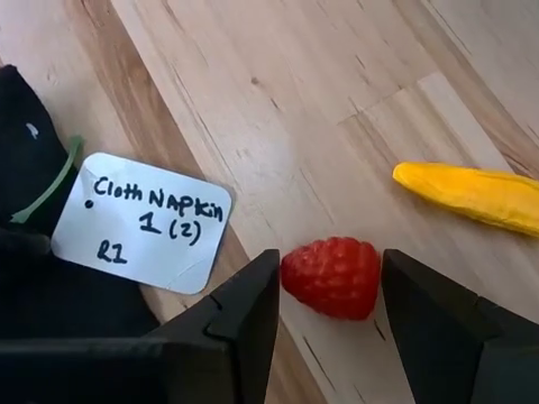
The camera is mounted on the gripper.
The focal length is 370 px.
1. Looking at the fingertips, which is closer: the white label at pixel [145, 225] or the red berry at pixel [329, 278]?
The red berry.
